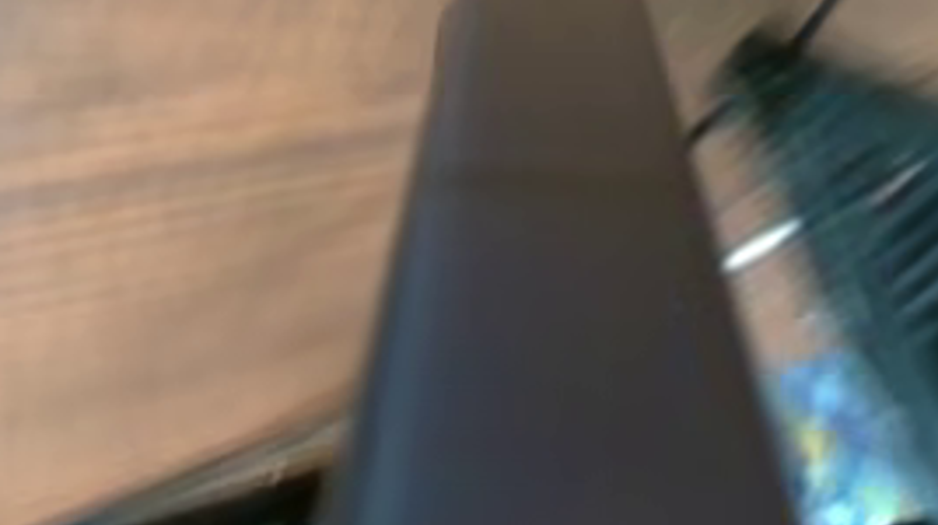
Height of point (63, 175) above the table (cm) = 0.0
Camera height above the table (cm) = 14.8
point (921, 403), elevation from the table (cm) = 12.7
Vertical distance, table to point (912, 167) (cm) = 9.6
